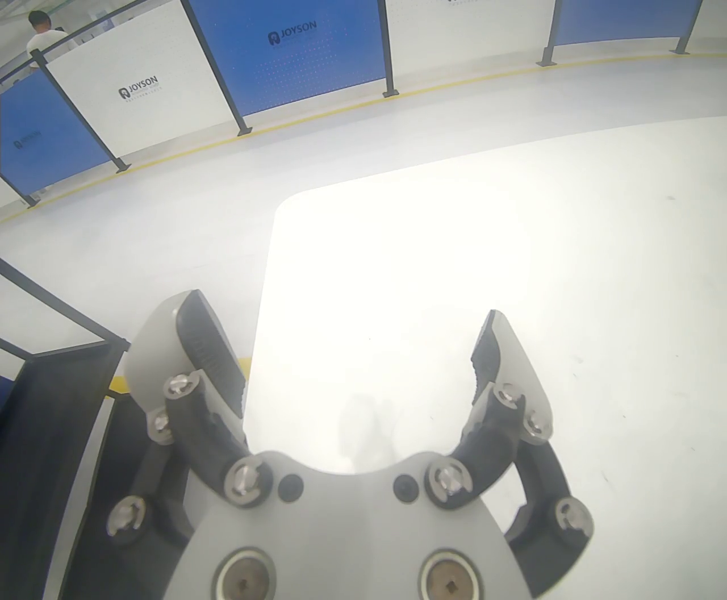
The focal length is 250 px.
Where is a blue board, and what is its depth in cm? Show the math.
Position in the image: (276, 53)
Edge pixels: (213, 57), (383, 57)
Size in the image = 383 − 213 = 170 px
Real size ≈ 128.9 cm
Distance from the camera = focal length × real size / size in the image = 250 × 128.9 / 170 = 189.6 cm
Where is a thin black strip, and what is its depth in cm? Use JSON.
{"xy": [193, 21], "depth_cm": 179.9}
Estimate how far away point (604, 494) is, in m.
0.16
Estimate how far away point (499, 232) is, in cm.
33.1
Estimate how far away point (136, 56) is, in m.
2.00
